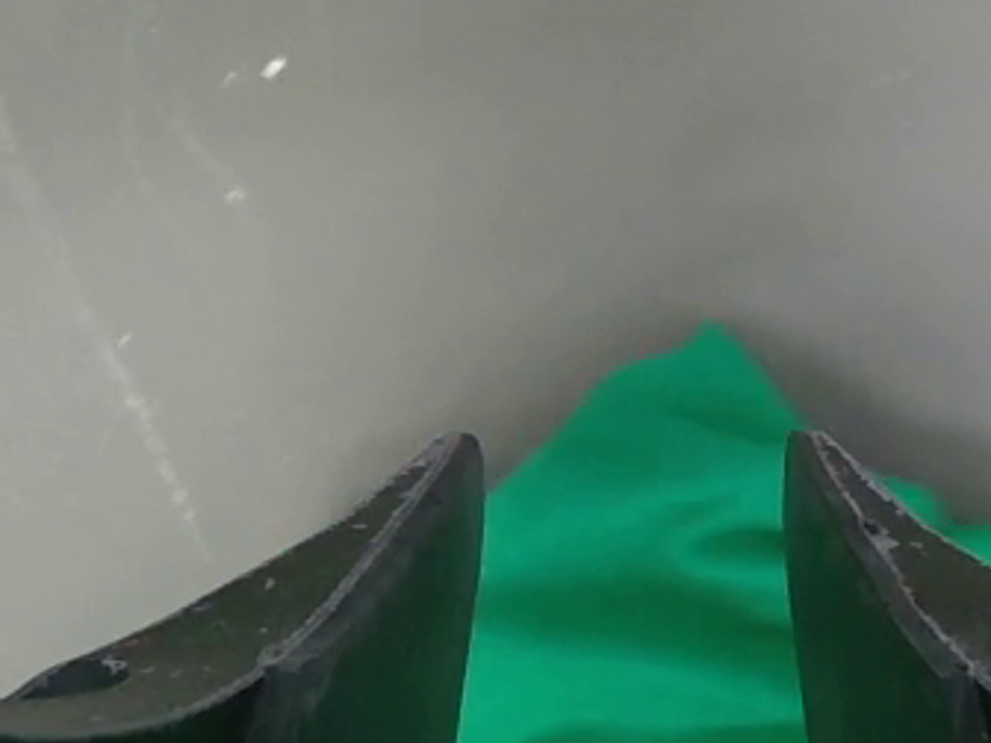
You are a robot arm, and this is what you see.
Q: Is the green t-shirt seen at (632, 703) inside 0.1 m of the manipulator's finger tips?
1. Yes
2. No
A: 1. Yes
